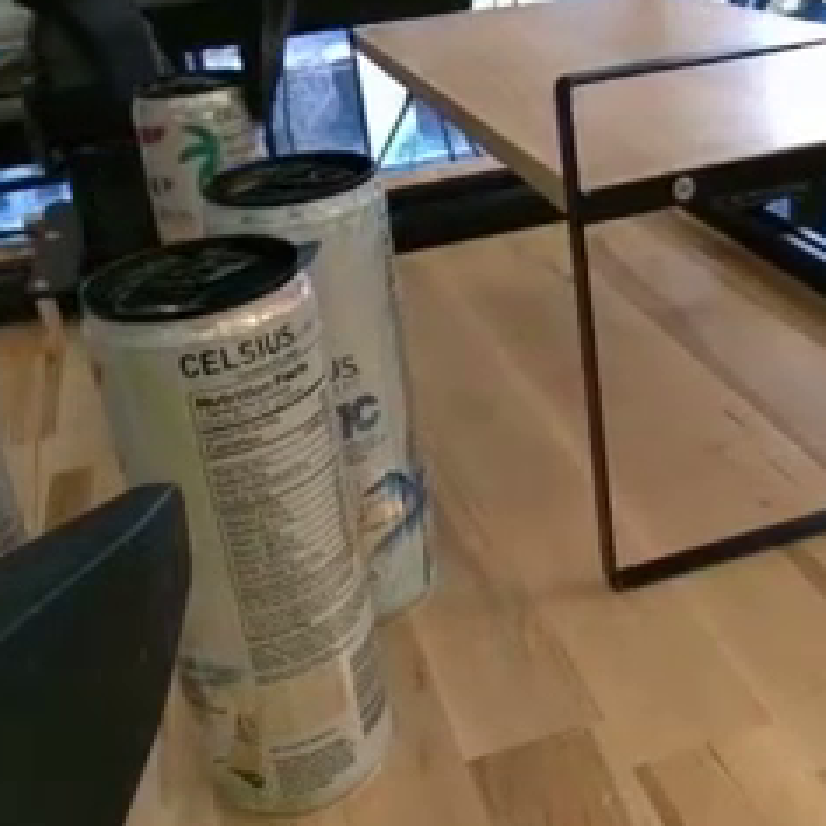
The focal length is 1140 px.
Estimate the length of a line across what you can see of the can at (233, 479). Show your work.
Real span ~ 16.2 cm
Edge pixels: (184, 247), (305, 811)
Apparent span = sqrt((305 - 184)**2 + (811 - 247)**2) = 577 px
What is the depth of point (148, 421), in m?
0.27
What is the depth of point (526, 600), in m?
0.40
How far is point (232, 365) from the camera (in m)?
0.26
